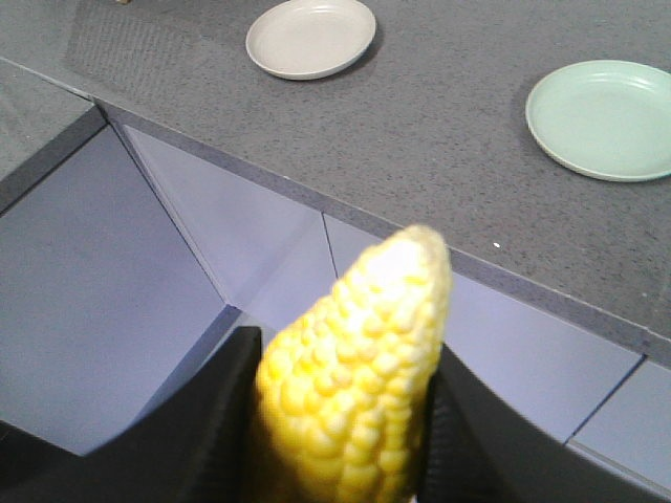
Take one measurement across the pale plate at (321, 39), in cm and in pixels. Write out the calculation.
Actual size ≈ 19.4 cm
Edge pixels: (246, 39), (371, 39)
Size in pixels = 371 - 246 = 125 px
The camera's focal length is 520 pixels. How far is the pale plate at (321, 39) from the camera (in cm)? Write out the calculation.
Distance from the camera = focal length × actual size / size in pixels = 520 × 19.4 / 125 = 80.7 cm
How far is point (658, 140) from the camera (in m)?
0.579
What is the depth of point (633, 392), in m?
0.555
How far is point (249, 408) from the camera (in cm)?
10.1
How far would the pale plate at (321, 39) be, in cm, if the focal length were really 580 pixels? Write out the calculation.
Distance from the camera = focal length × actual size / size in pixels = 580 × 19.4 / 125 = 90.0 cm
